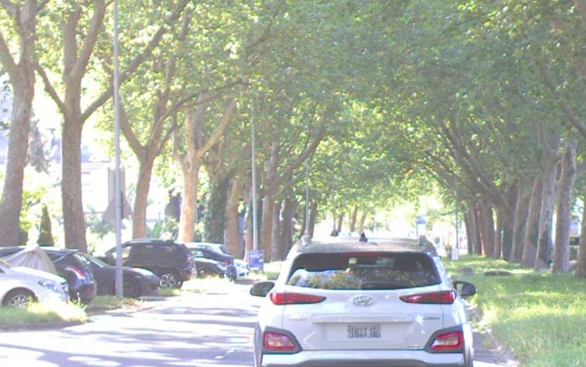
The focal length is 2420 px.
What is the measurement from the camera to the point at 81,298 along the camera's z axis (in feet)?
152

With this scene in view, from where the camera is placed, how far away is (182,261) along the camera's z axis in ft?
253

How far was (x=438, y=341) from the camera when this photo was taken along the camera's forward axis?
18711 mm

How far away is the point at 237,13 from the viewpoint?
252 ft

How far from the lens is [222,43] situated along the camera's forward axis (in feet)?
253
